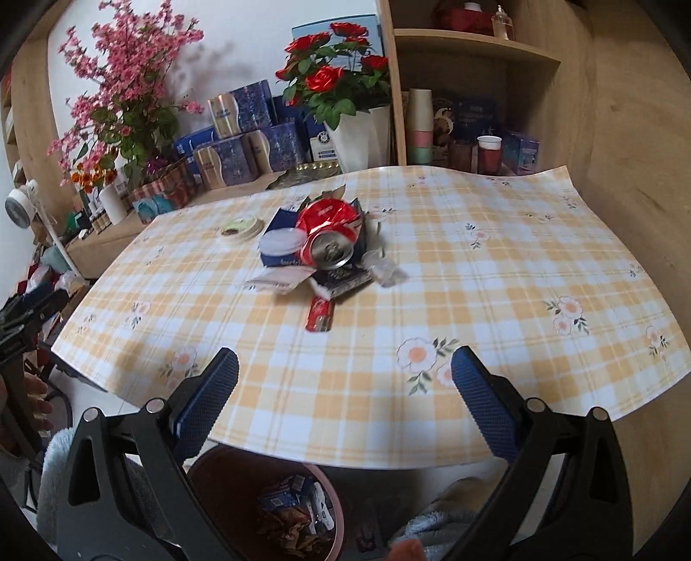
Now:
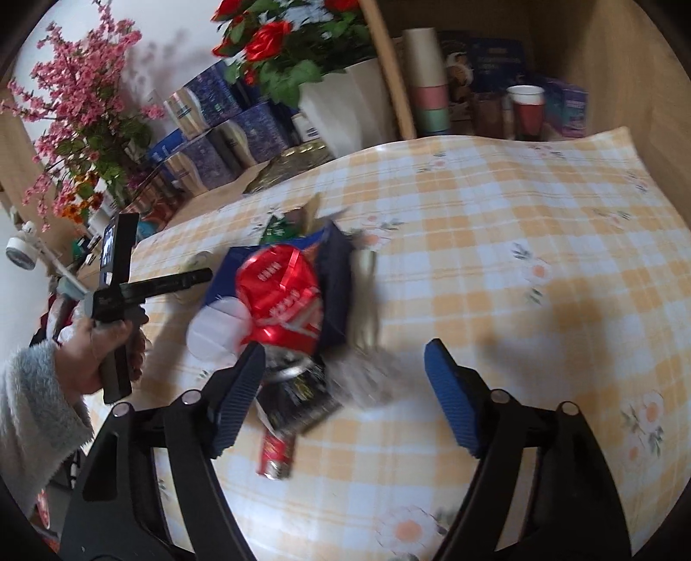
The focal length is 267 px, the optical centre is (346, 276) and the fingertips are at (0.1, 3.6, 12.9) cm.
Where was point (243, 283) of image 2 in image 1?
[304, 217]
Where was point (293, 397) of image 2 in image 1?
[336, 277]
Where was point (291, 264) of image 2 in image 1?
[341, 208]
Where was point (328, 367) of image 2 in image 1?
[356, 265]
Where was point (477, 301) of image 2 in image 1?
[442, 245]
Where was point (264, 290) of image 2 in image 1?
[319, 221]
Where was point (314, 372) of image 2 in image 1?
[349, 266]
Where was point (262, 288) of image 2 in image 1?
[318, 220]
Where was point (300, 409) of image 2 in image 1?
[342, 280]
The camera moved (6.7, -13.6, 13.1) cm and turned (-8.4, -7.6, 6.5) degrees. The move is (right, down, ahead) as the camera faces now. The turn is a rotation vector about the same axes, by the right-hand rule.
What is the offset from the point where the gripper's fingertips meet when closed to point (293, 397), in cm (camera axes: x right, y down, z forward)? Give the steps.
Match in image 1: (336, 277)
Lens distortion: too large to triangulate
Depth by eye ≈ 17.8 cm
Right of the camera ≈ -3.8 cm
Down from the camera ≈ 8.8 cm
From the fingertips = (right, down, depth) − fingertips = (-3.8, 8.8, 17.8) − (0.1, 3.6, 12.9) = (-3.9, 5.2, 4.9) cm
Would closing now pinch that exact spot? no
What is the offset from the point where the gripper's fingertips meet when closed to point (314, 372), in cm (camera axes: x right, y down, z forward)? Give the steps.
Match in image 1: (349, 266)
Lens distortion: small
With the camera's turn undone = (349, 266) rotated by (8.4, 7.6, -6.5) degrees = (382, 224)
Parallax in y = 224 − 372 = -148 px
Pixels from centre = 224 − 276 = -52 px
Depth = (focal length × move down − pixels from centre × move ahead) ÷ parallax = (267 × (-13.6) − (-52) × 13.1) ÷ (-148) = (-3631.2 − (-681.2)) ÷ (-148) = -2950 ÷ (-148) = 19.9 cm
Right of the camera ≈ -2.5 cm
Down from the camera ≈ 7.5 cm
From the fingertips = (right, down, depth) − fingertips = (-2.5, 7.5, 19.9) − (0.1, 3.6, 12.9) = (-2.6, 3.9, 7.0) cm
Would closing now pinch that exact spot? no
